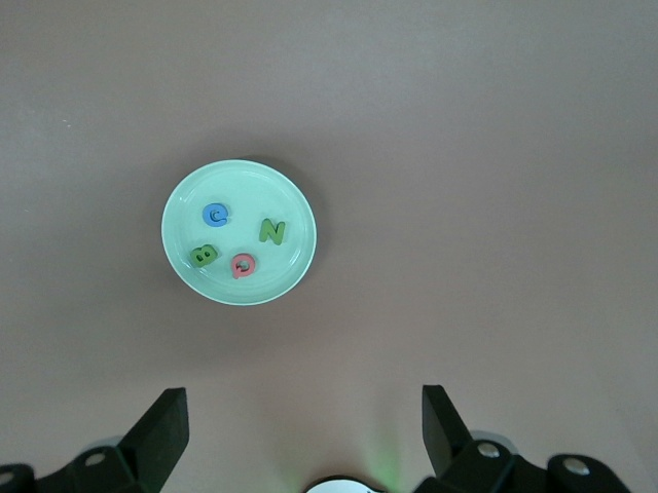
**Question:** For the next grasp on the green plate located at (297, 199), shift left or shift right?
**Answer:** left

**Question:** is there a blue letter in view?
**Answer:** yes, there is

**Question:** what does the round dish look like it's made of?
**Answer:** It looks like it's made of plastic.

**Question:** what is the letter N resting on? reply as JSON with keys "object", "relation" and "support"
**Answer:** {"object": "letter N", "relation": "on", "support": "round plate"}

